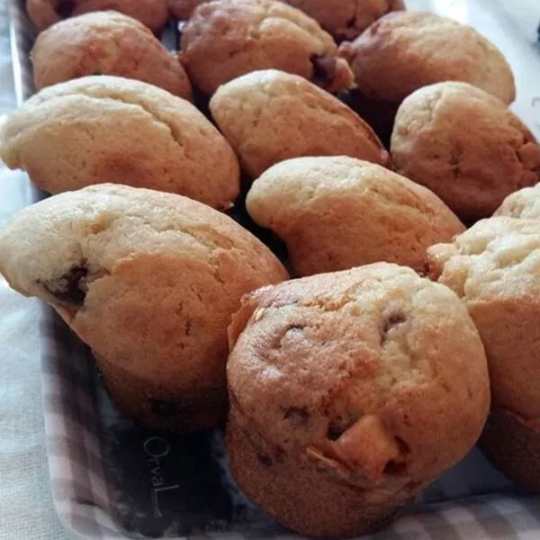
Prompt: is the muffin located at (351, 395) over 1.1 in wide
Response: yes

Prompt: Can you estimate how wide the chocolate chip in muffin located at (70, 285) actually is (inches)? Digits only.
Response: 0.4

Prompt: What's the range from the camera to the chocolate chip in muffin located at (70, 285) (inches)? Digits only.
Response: 11.9

